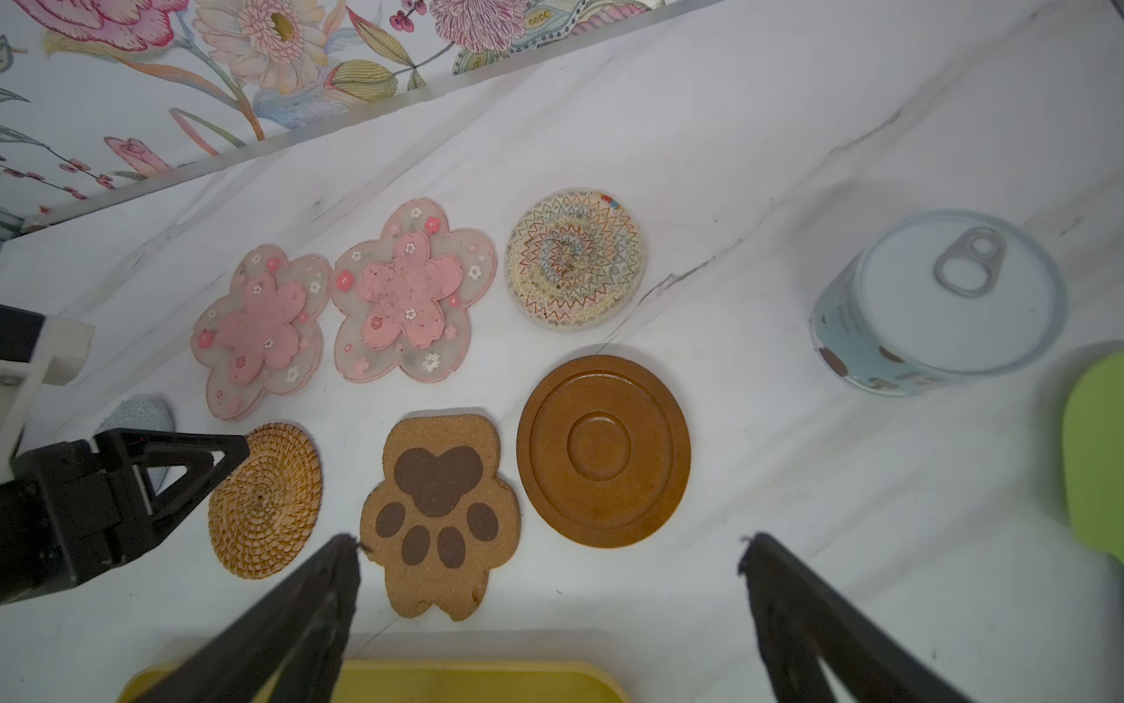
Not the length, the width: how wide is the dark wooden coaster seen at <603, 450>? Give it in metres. ~0.11 metres.
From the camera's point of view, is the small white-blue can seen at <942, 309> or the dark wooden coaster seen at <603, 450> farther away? The dark wooden coaster.
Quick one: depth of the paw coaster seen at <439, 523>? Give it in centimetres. ~26 centimetres.
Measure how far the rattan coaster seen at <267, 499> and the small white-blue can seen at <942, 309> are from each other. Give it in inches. ~17 inches.
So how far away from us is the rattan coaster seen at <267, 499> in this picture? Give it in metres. ~0.31 metres.
